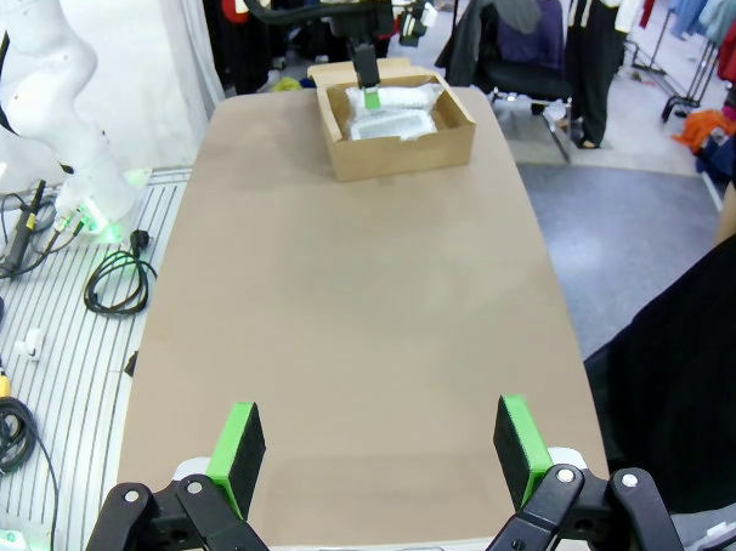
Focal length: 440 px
Which of these is closer to the viewer: the point at <28, 37> or the point at <633, 211>?

The point at <28, 37>

I'd like the distance from the camera to the point at <575, 316>.

Approximately 162.5 centimetres

What distance separates the point at <322, 128> from the camera?

Approximately 83.3 centimetres

Compute the depth of the point at <333, 3> in camera coordinates.

Approximately 52.8 centimetres

the depth at the point at <283, 75>?

Approximately 261.4 centimetres

Quick one: depth of the point at <96, 351>?

Approximately 68.8 centimetres

